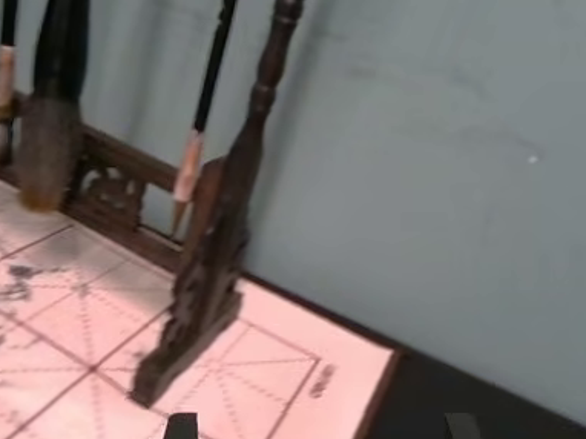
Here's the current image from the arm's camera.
3D dist the spot at (413, 48) to the spot at (304, 42) ... 2.7 inches
the spot at (319, 229)–the spot at (302, 66) distance ... 4.4 inches
the spot at (304, 42) range from camera ... 15.2 inches
the spot at (398, 204) z-depth ... 15.8 inches
greater camera distance (the spot at (302, 66), the spot at (548, 2)) ... the spot at (302, 66)
the spot at (548, 2) distance from the spot at (585, 339) ... 8.3 inches
camera range to the spot at (585, 339) ... 15.3 inches
